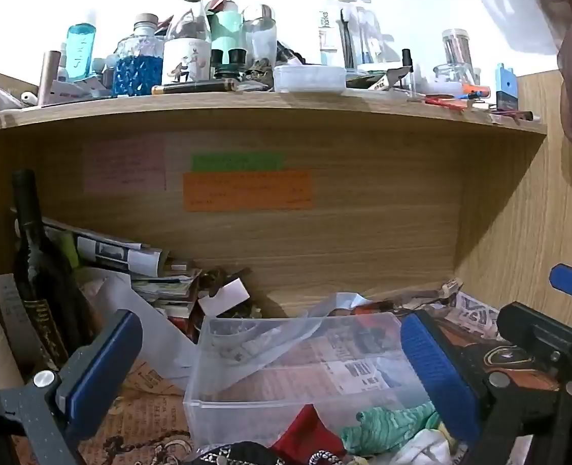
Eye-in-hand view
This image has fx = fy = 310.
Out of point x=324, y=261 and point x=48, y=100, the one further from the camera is point x=324, y=261.
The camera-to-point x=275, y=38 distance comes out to 0.350 m.
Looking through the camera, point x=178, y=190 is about 0.467 m away.
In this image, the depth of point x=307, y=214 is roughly 0.513 m.
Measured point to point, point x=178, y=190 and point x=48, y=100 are 0.259 m apart.
